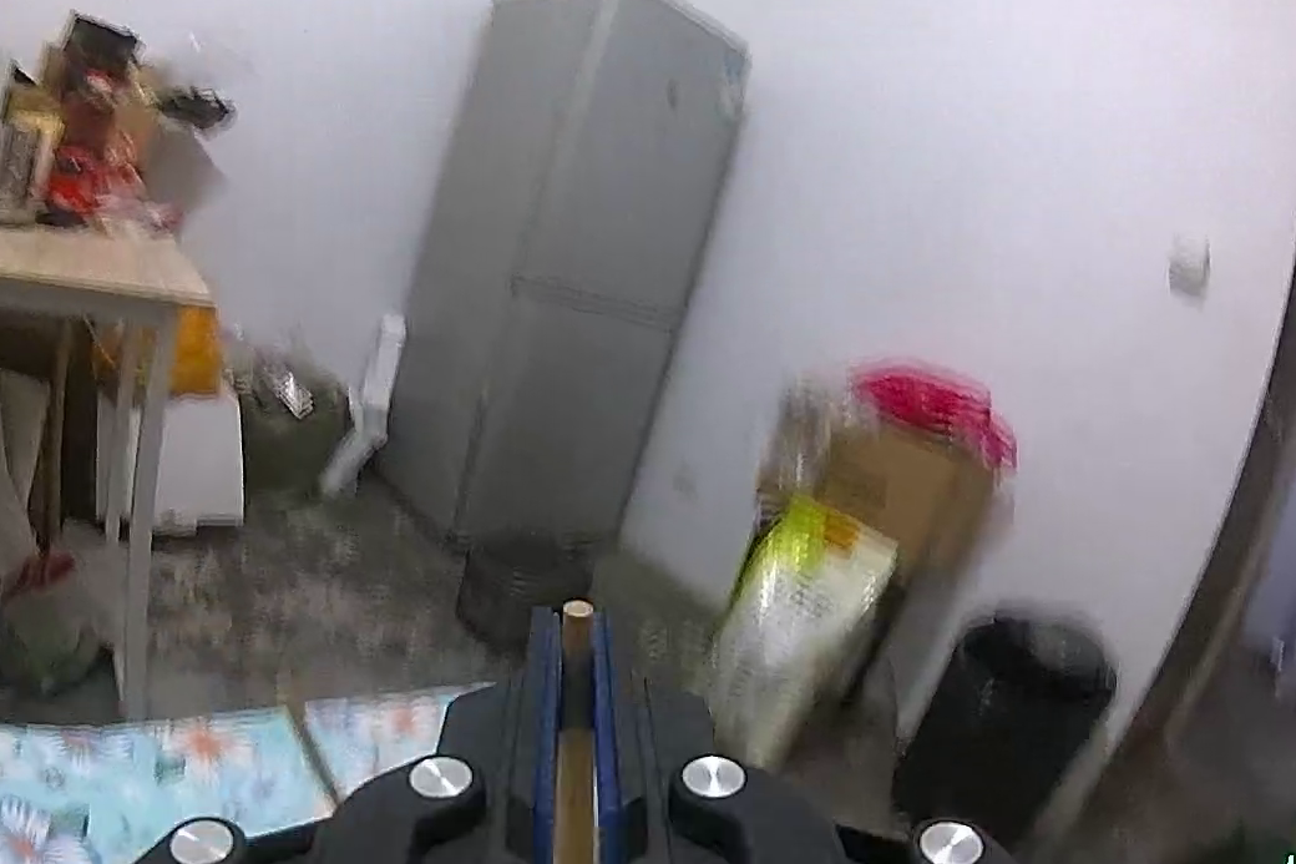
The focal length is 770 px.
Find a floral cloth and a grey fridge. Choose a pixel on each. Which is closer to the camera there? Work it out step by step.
Floral cloth: pixel (1, 794), depth: about 30.9 cm
Grey fridge: pixel (590, 147), depth: about 188.1 cm
Comparison: 30.9 < 188.1
Closer to the camera: floral cloth
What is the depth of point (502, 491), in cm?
211.4
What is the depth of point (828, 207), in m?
2.03
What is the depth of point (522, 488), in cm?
216.0
